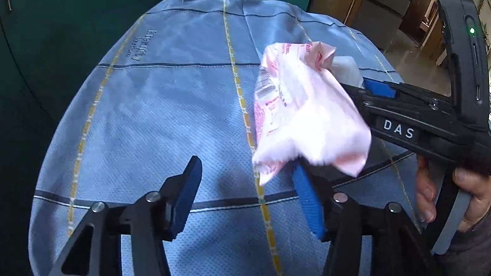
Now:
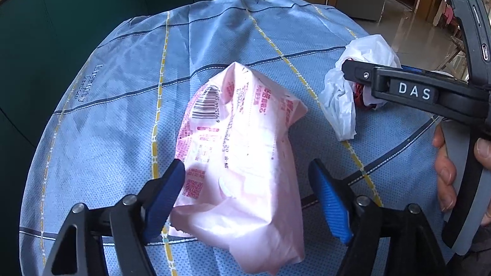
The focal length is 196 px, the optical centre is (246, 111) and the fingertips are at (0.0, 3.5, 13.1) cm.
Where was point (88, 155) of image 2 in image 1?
[157, 115]
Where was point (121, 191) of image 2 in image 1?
[214, 153]
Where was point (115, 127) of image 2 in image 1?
[191, 93]
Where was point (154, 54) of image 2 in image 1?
[217, 35]
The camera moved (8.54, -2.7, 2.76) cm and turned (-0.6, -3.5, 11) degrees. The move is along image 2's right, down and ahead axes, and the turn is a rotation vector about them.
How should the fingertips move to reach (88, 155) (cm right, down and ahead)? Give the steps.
Same point in image 1: (157, 115)
Lens distortion: too large to triangulate
Depth by eye ~ 14.1 cm
Right of the camera ~ -15.4 cm
Down from the camera ~ 4.4 cm
From the fingertips = (right, down, depth) - fingertips = (-15.4, 4.4, 14.1) - (0.0, 3.5, 13.1) = (-15.4, 0.9, 1.0) cm
Between the fingers? no
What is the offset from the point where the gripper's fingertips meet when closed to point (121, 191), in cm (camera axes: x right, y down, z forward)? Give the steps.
Same point in image 1: (214, 153)
Lens distortion: too large to triangulate
Depth by eye ~ 12.0 cm
Right of the camera ~ -9.7 cm
Down from the camera ~ 6.2 cm
From the fingertips = (right, down, depth) - fingertips = (-9.7, 6.2, 12.0) - (0.0, 3.5, 13.1) = (-9.7, 2.7, -1.1) cm
Between the fingers? no
